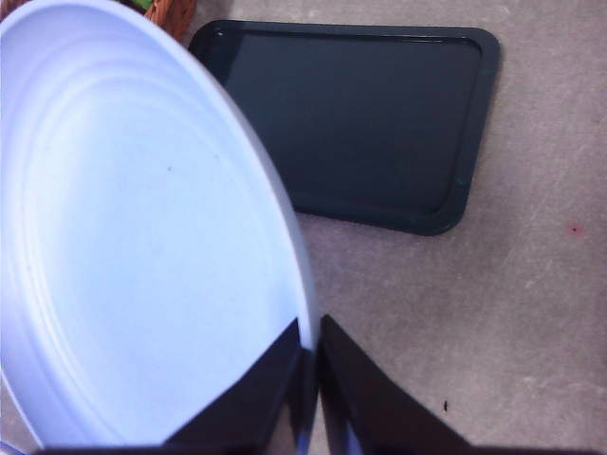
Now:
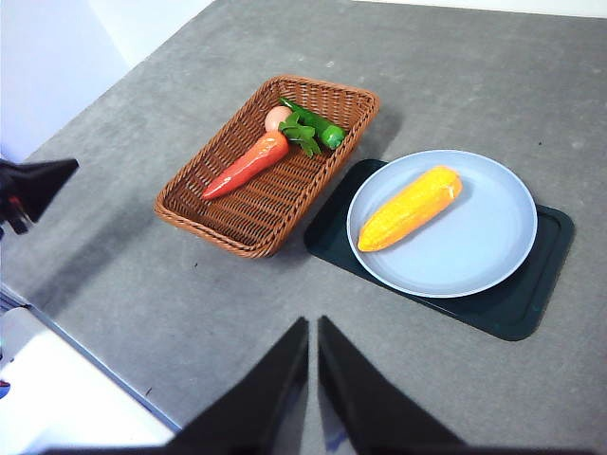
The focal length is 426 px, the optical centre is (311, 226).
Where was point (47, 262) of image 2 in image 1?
out of view
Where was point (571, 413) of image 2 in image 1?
[529, 319]
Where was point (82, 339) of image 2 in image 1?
out of view
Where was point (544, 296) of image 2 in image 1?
[471, 160]
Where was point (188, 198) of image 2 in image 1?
out of view
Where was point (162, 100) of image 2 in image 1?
out of view
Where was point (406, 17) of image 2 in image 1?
out of view
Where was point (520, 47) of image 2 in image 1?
out of view
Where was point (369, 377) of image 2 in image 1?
on the gripper
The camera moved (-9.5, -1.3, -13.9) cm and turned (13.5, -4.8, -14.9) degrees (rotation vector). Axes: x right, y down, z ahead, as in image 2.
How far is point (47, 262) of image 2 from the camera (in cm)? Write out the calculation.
In image 1: out of view, so can't triangulate
Depth ~ 61.3 cm
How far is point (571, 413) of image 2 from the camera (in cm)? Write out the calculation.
In image 1: (529, 319)
Lens distortion: small
With the camera's turn undone = (529, 319) rotated by (-13.5, 4.8, 14.9) degrees = (551, 508)
Shift in y = 508 - 413 = 95 px
Pixels from centre = 508 - 226 = 282 px
Depth = (focal length * move down - pixels from centre * move ahead) / shift = (426 * (-1.3) - 282 * (-13.9)) / 95 = (-553.8 - (-3919.8)) / 95 = 3366 / 95 = 35.4 cm
